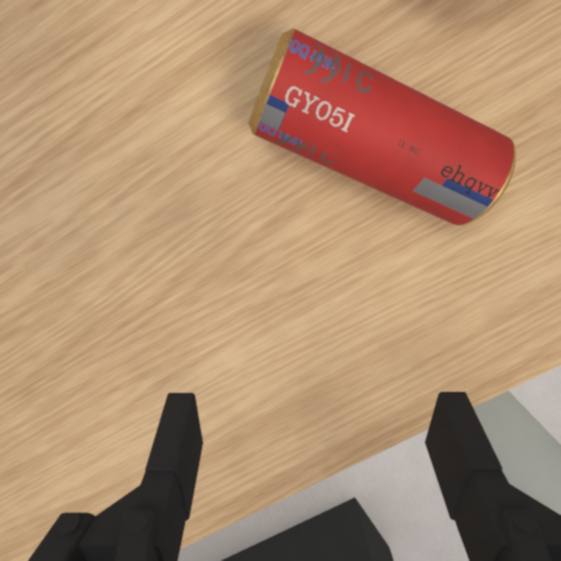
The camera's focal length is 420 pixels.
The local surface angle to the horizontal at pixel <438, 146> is 8°.
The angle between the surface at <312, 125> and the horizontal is 26°.
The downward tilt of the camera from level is 70°.
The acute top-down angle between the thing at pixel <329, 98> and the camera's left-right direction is 23°.
